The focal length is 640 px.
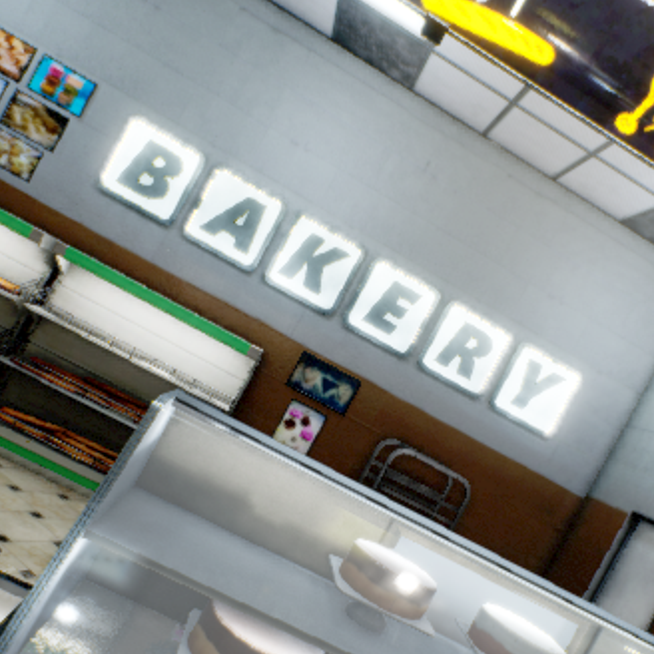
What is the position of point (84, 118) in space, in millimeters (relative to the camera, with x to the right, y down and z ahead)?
(-2329, -1966, 6644)

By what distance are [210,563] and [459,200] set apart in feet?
18.7

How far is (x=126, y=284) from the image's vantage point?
601 centimetres

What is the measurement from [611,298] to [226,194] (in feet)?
14.0

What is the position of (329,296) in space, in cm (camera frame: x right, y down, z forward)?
(5, -28, 672)

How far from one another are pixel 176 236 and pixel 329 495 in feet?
16.0

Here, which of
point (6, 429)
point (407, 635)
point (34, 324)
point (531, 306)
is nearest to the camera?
point (407, 635)

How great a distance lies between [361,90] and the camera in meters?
6.85

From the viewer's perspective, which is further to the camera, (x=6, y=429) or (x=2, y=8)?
(x=2, y=8)

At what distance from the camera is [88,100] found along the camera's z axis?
6.64m

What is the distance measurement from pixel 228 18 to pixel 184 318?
9.99 feet

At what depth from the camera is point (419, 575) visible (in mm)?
2013

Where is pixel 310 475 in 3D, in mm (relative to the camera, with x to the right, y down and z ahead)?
(-53, 504, 2086)

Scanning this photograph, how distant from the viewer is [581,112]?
281 cm

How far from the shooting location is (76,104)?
6636 millimetres

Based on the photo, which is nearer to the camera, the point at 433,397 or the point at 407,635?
the point at 407,635

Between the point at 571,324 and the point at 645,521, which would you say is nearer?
the point at 645,521

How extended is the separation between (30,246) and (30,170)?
743 mm

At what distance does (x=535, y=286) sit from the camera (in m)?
6.90

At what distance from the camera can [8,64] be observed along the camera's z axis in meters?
6.61

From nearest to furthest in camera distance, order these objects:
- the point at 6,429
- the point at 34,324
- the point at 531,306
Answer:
the point at 6,429 < the point at 34,324 < the point at 531,306

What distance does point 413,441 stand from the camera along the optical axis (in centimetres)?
673

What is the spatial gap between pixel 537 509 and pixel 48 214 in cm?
593
